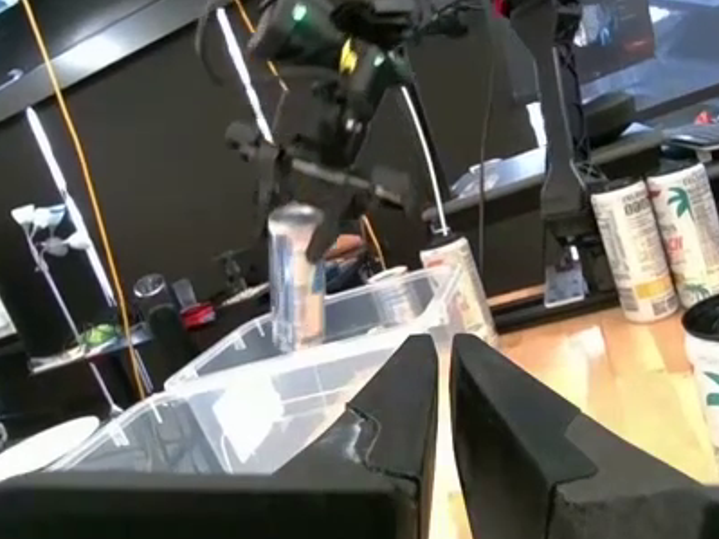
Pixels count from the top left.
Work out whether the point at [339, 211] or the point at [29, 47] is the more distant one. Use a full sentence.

Of the point at [339, 211] and the point at [29, 47], the one farther from the camera is the point at [29, 47].

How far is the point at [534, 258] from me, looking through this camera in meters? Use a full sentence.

In this image, the depth of the point at [534, 258] is roughly 1.17 m.

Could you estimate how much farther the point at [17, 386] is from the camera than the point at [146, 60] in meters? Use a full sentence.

Measured from the camera, the point at [17, 386] sits behind the point at [146, 60] by 0.81 m.

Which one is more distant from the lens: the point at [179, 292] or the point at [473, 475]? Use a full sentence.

From the camera's viewpoint, the farther of the point at [179, 292] and the point at [473, 475] is the point at [179, 292].

